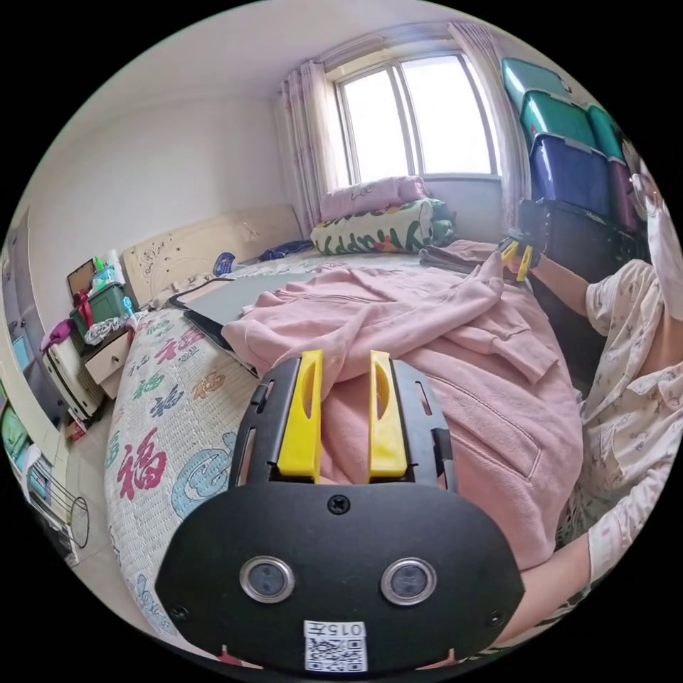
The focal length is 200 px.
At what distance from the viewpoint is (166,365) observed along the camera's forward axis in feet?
1.525

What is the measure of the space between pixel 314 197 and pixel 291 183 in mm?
594

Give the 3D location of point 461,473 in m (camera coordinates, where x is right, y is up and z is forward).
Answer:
(0.108, -0.115, 0.143)

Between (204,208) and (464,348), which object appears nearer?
(464,348)

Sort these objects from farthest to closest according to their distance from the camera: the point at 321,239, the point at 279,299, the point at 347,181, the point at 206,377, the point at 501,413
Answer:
the point at 347,181
the point at 321,239
the point at 279,299
the point at 206,377
the point at 501,413

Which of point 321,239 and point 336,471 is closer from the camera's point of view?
point 336,471

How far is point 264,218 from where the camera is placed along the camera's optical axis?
224.6 centimetres

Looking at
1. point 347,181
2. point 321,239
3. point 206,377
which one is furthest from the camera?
point 347,181

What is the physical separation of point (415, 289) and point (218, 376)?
529 mm

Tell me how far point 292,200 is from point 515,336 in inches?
125.42

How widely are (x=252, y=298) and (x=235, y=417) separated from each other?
638 mm

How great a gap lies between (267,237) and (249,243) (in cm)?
29.7

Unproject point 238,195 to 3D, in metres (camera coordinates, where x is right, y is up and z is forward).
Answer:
(-1.354, 1.956, 1.883)

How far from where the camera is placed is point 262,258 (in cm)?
215.6

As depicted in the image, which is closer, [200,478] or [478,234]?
[200,478]

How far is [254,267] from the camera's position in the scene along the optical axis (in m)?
1.788

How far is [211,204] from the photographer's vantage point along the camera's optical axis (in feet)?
5.519

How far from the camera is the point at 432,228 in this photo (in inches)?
42.27

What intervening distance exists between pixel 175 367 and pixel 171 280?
1964 mm

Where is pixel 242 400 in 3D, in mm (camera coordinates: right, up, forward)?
(-169, -88, 301)

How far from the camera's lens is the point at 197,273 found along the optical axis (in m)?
1.788

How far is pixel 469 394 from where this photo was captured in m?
0.189

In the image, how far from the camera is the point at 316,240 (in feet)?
5.501
